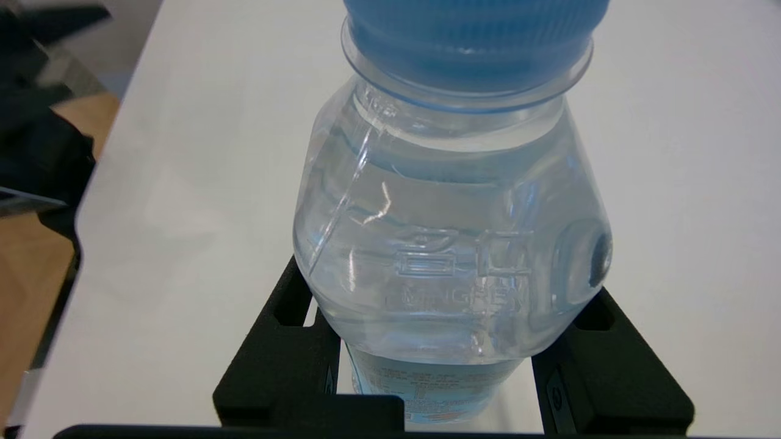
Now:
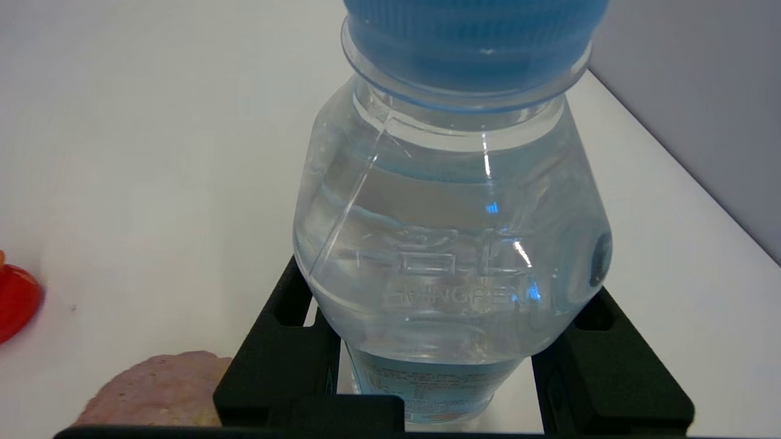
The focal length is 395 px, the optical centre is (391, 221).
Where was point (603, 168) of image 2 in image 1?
out of view
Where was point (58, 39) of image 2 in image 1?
[276, 153]
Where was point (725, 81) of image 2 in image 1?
out of view
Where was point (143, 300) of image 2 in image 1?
out of view
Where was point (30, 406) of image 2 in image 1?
out of view
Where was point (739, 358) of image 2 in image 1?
out of view
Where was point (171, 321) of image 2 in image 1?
out of view
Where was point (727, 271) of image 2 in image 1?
out of view
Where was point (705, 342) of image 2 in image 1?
out of view
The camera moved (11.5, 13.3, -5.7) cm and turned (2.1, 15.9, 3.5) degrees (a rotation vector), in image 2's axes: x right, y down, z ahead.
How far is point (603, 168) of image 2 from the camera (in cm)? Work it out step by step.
In image 1: out of view, so can't triangulate
Depth: about 29.4 cm
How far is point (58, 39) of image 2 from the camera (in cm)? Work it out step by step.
In image 1: (276, 153)
Lens distortion: small
Without the rotation = (276, 153) rotated by (-2.1, -15.9, -3.5) degrees = (140, 171)
Disparity in y = 171 - 39 = 132 px
Pixels from centre = 171 - 221 = -50 px
Depth = (focal length * move down - pixels from centre * move ahead) / disparity = (395 * 13.3 - (-50) * (-5.7)) / 132 = (5253.5 - 285) / 132 = 4968.5 / 132 = 37.6 cm
